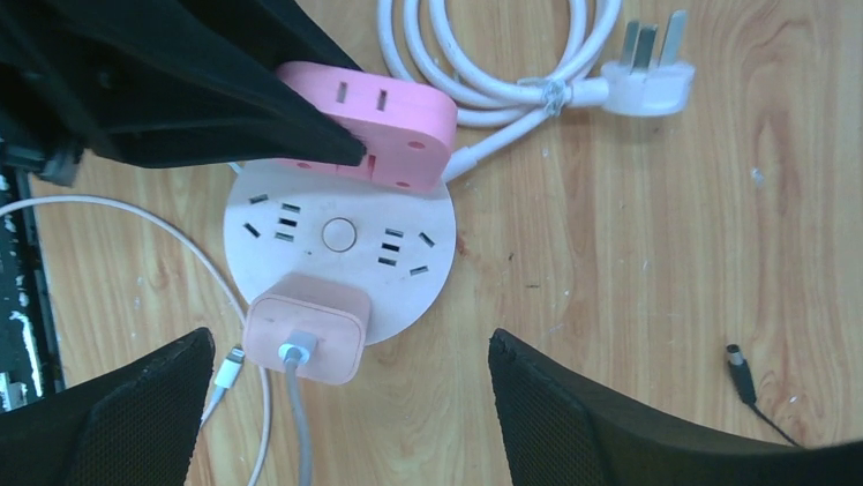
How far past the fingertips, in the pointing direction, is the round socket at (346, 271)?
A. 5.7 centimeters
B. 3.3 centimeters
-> A.
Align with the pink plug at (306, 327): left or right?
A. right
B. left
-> B.
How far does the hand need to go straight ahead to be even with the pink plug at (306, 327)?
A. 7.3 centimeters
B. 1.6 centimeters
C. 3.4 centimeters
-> B.
